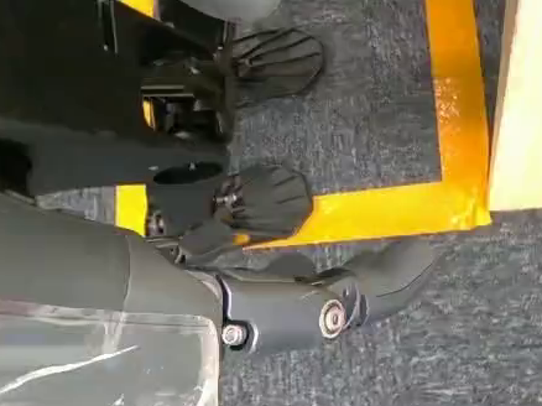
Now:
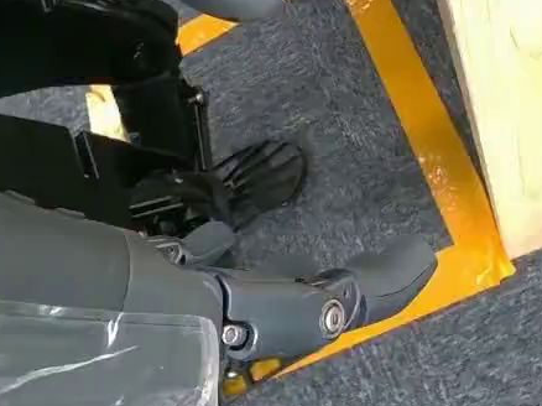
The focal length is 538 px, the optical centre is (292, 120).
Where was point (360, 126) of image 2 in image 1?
[388, 41]
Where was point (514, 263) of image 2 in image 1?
[492, 214]
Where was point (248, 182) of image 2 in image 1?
[263, 65]
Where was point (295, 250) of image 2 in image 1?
[291, 142]
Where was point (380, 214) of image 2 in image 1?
[381, 133]
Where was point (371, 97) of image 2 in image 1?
[409, 14]
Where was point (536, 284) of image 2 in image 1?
[505, 239]
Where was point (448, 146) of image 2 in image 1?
[468, 86]
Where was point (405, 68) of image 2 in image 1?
out of view
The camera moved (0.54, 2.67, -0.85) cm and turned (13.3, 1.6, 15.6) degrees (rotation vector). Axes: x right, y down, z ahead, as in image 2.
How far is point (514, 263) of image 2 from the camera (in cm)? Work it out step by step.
Match in image 1: (492, 214)
Lens distortion: small
With the camera's turn undone = (492, 214) rotated by (-13.3, -1.6, -15.6) degrees = (522, 287)
Shift in y = 287 − 263 = 24 px
Pixels from centre = 287 − 120 = 167 px
Depth = (focal length × move down − pixels from centre × move ahead) / shift = (538 × 2.67 − 167 × (-0.85)) / 24 = (1436.46 − (-141.95)) / 24 = 1578.41 / 24 = 65.8 cm
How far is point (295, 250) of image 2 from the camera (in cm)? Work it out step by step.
Match in image 1: (291, 142)
Lens distortion: small
With the camera's turn undone = (291, 142) rotated by (-13.3, -1.6, -15.6) degrees = (299, 271)
Shift in y = 271 − 250 = 21 px
Pixels from centre = 271 − 120 = 151 px
Depth = (focal length × move down − pixels from centre × move ahead) / shift = (538 × 2.67 − 151 × (-0.85)) / 21 = (1436.46 − (-128.35)) / 21 = 1564.81 / 21 = 74.5 cm
